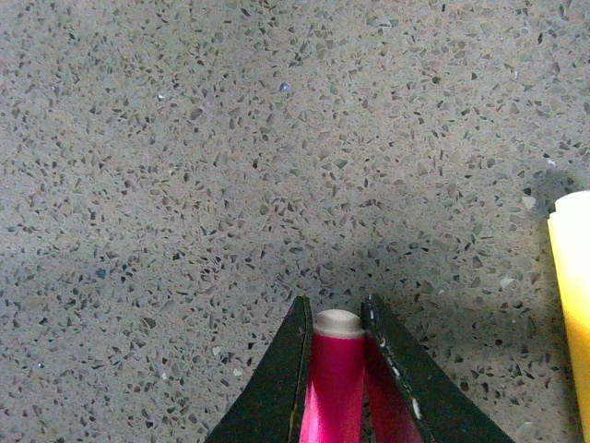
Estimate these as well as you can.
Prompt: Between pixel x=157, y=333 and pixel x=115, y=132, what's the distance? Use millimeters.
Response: approximately 65 millimeters

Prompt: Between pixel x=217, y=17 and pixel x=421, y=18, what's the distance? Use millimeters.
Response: approximately 63 millimeters

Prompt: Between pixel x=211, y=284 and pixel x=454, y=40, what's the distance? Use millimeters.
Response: approximately 98 millimeters

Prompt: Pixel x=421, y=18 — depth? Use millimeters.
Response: approximately 105 millimeters

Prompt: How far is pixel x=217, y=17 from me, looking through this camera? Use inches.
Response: approximately 4.6 inches

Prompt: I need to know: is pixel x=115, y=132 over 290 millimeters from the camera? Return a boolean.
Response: false

